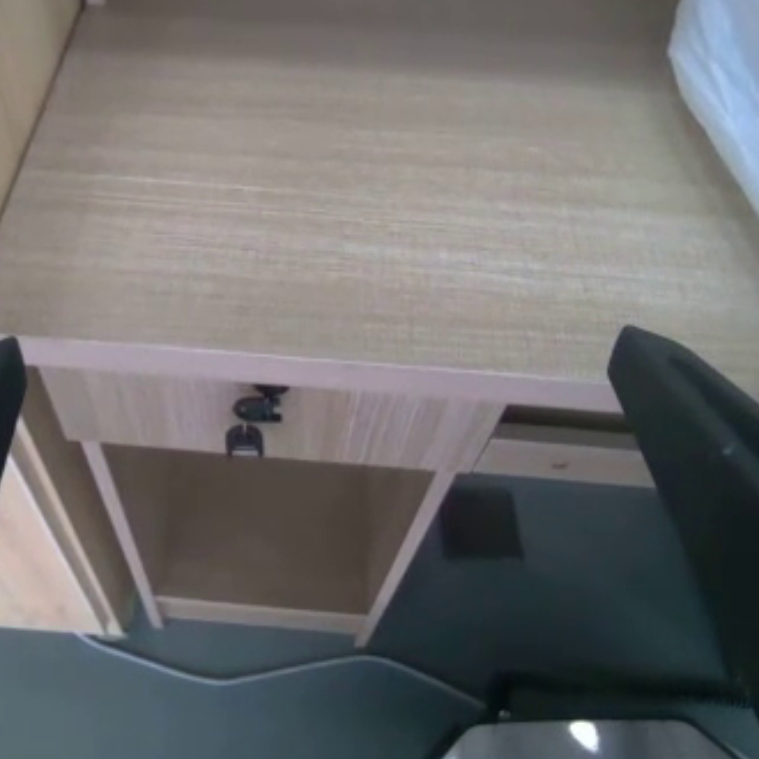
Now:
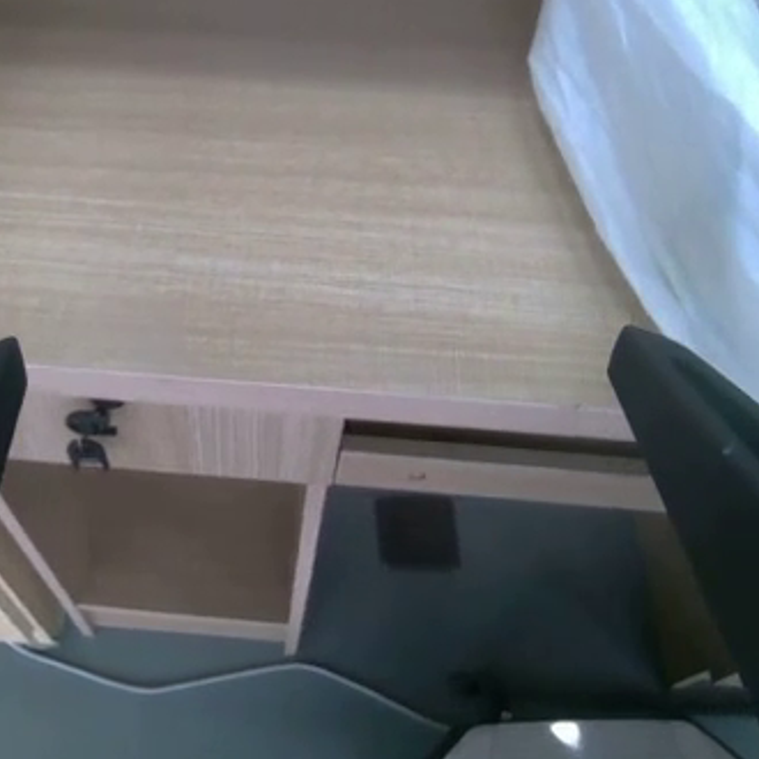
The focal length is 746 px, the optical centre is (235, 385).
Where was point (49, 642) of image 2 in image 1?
[119, 634]
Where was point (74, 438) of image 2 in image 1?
[238, 424]
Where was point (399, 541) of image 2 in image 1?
[464, 534]
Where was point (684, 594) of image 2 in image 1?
hidden
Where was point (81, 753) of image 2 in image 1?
[157, 744]
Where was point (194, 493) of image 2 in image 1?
[266, 485]
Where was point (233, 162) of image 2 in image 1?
[382, 151]
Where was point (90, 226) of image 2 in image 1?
[251, 214]
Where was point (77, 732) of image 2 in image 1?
[152, 723]
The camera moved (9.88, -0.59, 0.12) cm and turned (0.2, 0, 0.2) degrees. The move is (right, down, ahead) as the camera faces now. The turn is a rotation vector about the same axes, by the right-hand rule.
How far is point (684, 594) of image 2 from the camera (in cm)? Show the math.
In image 1: hidden, so can't triangulate
Estimated depth ~ 95.5 cm
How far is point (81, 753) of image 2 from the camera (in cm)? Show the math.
In image 1: (157, 744)
Lens distortion: small
With the camera's turn undone = (157, 744) rotated by (-0.2, 0, -0.2) degrees = (158, 747)
Shift in x = 158 - 81 = 77 px
Pixels from centre = 158 - 235 = -77 px
Depth = (focal length * move right - pixels from centre * move ahead) / shift = (746 * 9.88 - (-77) * 0.12) / 77 = (7370.48 - (-9.24)) / 77 = 7379.72 / 77 = 95.8 cm
